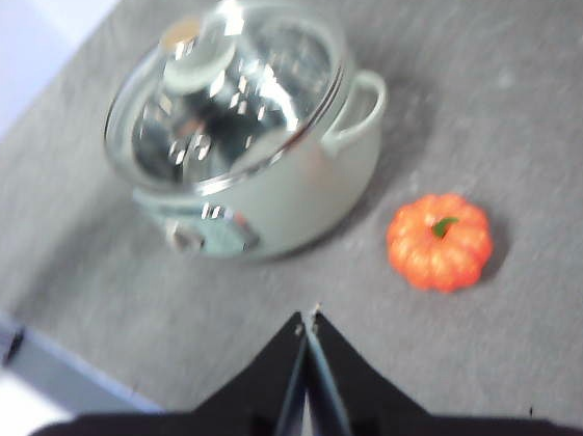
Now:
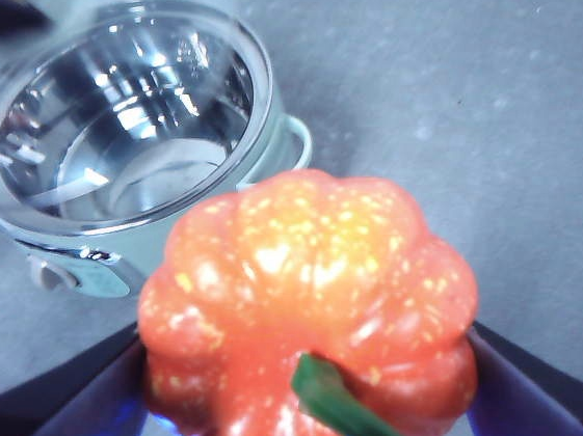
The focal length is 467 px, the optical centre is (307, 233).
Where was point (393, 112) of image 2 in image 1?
[473, 68]
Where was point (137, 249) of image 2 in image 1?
[246, 203]
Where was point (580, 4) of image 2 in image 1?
out of view
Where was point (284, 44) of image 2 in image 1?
[362, 30]
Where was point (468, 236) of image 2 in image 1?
[562, 168]
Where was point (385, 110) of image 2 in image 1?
[464, 67]
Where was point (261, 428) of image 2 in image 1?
moved
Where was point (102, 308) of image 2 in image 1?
[225, 273]
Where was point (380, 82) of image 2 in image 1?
[458, 43]
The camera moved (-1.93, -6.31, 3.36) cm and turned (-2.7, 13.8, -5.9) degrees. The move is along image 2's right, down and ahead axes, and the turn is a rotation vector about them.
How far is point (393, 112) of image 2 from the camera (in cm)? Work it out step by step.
Same point in image 1: (473, 68)
Lens distortion: small
With the camera's turn undone = (473, 68) rotated by (2.7, -13.8, 5.9) degrees = (372, 65)
Shift in y = 65 - 112 = -47 px
Pixels from centre = 65 - 233 = -168 px
Depth = (focal length * move down - pixels from centre * move ahead) / shift = (467 * (-6.31) - (-168) * 3.36) / (-47) = (-2946.77 - (-564.48)) / (-47) = -2382.29 / (-47) = 50.7 cm
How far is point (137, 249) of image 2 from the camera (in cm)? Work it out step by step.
Same point in image 1: (246, 203)
Lens distortion: small
With the camera's turn undone = (246, 203) rotated by (2.7, -13.8, 5.9) degrees = (130, 166)
Shift in y = 166 - 249 = -83 px
Pixels from centre = 166 - 233 = -67 px
Depth = (focal length * move down - pixels from centre * move ahead) / shift = (467 * (-6.31) - (-67) * 3.36) / (-83) = (-2946.77 - (-225.12)) / (-83) = -2721.65 / (-83) = 32.8 cm
